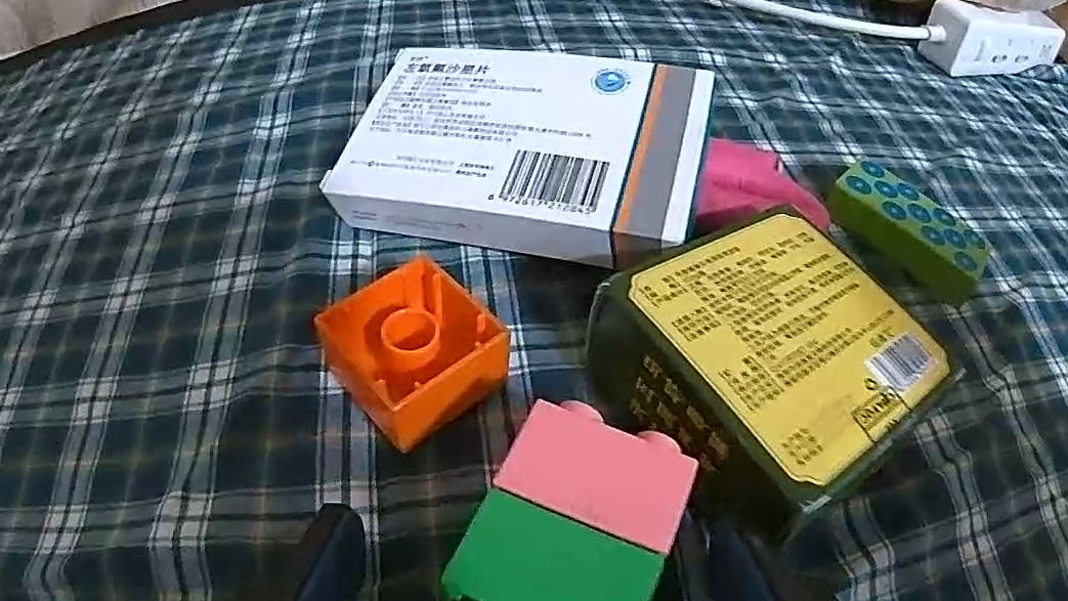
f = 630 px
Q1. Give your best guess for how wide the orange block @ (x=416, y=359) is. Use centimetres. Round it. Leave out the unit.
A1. 3

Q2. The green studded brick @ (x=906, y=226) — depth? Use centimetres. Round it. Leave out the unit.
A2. 18

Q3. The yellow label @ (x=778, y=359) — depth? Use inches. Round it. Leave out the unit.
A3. 5

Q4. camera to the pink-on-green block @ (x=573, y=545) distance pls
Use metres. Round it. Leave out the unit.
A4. 0.10

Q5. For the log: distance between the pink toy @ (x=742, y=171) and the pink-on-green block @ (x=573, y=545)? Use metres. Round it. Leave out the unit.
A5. 0.13

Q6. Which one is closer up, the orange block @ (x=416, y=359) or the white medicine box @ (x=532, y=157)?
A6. orange block

